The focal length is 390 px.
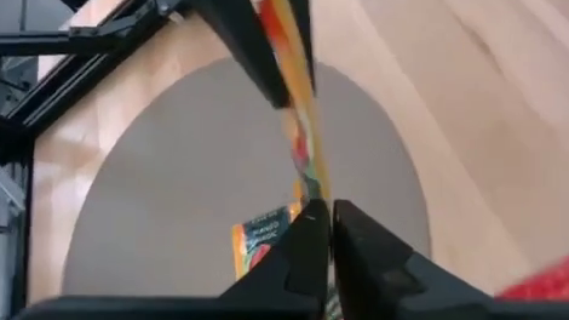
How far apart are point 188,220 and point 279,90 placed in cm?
25.8

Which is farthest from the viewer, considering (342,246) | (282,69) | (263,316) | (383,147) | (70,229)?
(70,229)

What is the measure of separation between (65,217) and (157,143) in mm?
159

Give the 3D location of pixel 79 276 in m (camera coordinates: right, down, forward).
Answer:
(-0.215, 0.122, 0.413)

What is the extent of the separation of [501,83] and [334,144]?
4.66 inches

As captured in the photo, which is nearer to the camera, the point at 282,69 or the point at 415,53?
the point at 282,69

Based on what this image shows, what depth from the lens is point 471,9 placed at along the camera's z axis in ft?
0.909

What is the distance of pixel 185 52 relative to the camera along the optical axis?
1.464 feet

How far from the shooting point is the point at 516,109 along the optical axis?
238 mm

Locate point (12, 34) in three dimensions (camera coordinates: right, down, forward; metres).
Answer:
(-0.313, -0.144, 0.458)

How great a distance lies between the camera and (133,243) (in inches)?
15.19

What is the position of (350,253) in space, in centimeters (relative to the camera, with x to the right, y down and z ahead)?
(1.4, 2.0, 8.5)

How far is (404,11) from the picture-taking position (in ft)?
1.007

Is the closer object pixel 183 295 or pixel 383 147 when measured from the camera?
pixel 383 147

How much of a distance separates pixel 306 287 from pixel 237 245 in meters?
0.260

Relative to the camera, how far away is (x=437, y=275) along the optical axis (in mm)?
68

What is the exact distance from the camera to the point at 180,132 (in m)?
0.403

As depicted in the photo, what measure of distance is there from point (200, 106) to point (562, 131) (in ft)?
0.997

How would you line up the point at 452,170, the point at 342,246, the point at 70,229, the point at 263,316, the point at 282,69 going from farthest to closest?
the point at 70,229 > the point at 452,170 > the point at 282,69 > the point at 342,246 > the point at 263,316

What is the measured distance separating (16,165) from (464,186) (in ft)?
1.933

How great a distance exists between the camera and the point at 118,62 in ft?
1.696

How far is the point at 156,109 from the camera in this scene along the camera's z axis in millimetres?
440

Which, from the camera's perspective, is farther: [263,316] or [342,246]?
[342,246]
